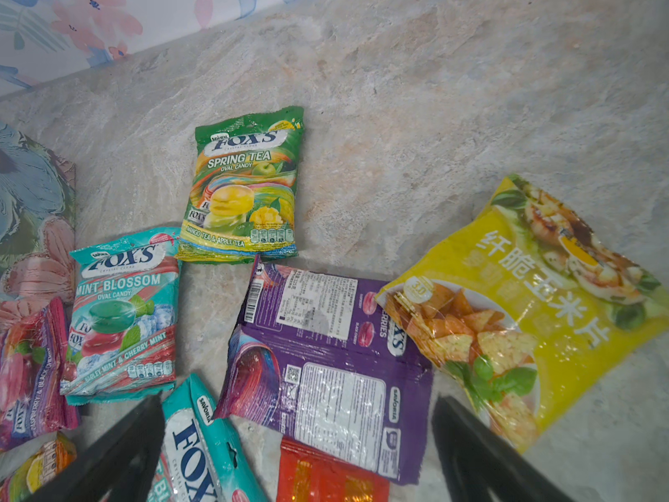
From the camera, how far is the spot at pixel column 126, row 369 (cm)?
23.8

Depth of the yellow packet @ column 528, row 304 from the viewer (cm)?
20.6

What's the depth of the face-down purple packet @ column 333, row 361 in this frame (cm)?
21.7

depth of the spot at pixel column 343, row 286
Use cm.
23.8

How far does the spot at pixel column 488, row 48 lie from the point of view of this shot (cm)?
30.1

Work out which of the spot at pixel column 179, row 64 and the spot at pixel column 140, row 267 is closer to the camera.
spot at pixel column 140, row 267

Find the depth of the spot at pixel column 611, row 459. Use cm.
20.0

